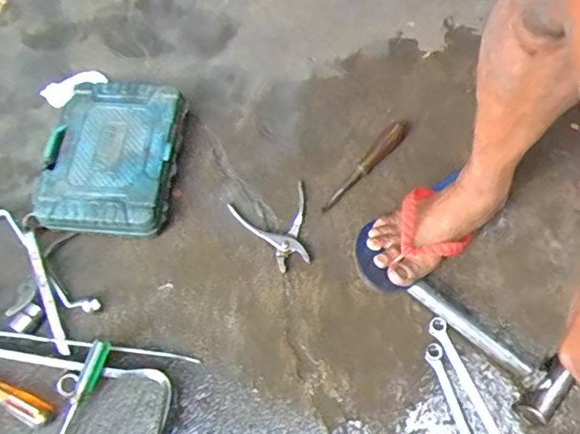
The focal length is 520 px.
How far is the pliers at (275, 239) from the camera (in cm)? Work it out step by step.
Opposite edges: (227, 204), (310, 263)
Real size across the view ≈ 14.9 cm
Size in the image = sqrt((310 - 227)^2 + (263 - 204)^2) = 102 px
Distance = focal length * real size / size in the image = 520 * 14.9 / 102 = 76.0 cm
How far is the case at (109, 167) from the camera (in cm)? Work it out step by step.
Opposite edges: (43, 157), (176, 157)
Real size across the view ≈ 20.2 cm
Size in the image = 176 - 43 = 133 px
Distance = focal length * real size / size in the image = 520 * 20.2 / 133 = 79.0 cm
